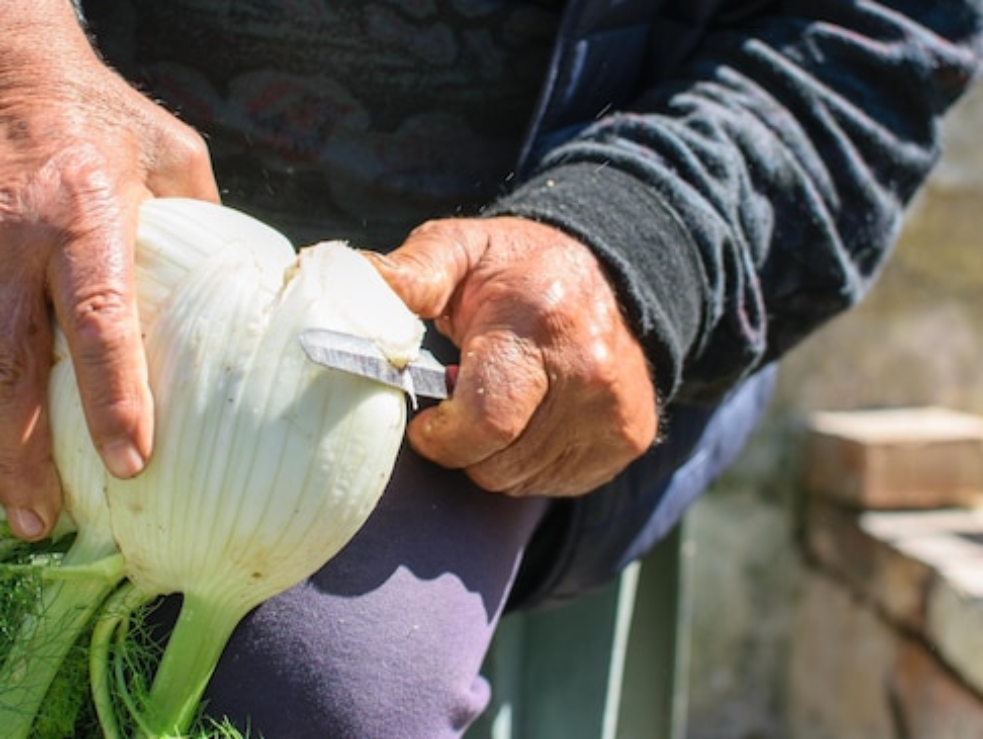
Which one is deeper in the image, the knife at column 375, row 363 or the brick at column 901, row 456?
The brick lies farther out.
